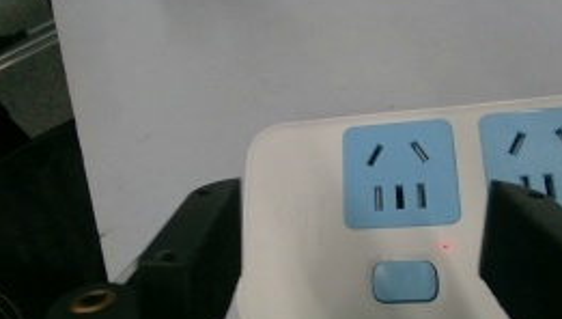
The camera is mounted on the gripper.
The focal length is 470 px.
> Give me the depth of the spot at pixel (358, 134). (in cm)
15.1 cm
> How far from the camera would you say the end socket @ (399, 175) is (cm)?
14.1 cm
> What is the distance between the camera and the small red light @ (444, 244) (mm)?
129 mm
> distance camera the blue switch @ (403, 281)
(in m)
0.128 m
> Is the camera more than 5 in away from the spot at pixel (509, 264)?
nope
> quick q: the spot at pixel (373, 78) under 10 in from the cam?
yep
